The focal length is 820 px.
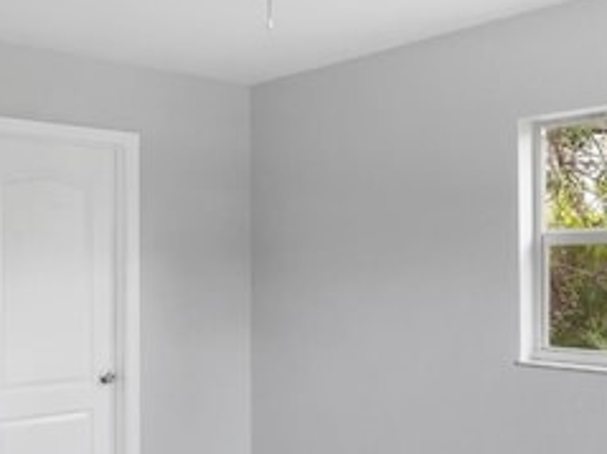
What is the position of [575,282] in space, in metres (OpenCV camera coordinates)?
(1.03, 0.22, 3.33)

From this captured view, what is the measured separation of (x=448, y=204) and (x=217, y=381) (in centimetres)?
154

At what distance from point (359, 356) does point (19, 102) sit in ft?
6.31

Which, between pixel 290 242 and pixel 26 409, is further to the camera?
pixel 290 242

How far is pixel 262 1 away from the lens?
3137 millimetres

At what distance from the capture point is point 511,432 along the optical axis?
332 cm

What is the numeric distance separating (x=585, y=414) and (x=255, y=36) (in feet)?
6.53

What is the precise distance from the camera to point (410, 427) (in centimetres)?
366

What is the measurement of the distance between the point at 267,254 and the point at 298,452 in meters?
1.03

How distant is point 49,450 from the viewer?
3.62 meters

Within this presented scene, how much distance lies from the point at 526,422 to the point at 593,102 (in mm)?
1218

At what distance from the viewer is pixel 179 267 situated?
162 inches

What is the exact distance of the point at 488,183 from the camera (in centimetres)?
344

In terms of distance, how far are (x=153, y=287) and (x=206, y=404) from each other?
70 centimetres

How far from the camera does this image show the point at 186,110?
4180 millimetres

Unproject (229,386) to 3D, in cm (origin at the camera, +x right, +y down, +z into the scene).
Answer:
(-40, 85, 431)

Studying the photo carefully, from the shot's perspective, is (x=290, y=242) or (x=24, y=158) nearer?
(x=24, y=158)

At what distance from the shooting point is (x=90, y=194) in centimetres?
381

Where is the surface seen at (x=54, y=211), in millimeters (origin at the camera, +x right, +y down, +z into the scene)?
(-1152, -70, 3682)

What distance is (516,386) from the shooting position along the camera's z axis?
3310 mm
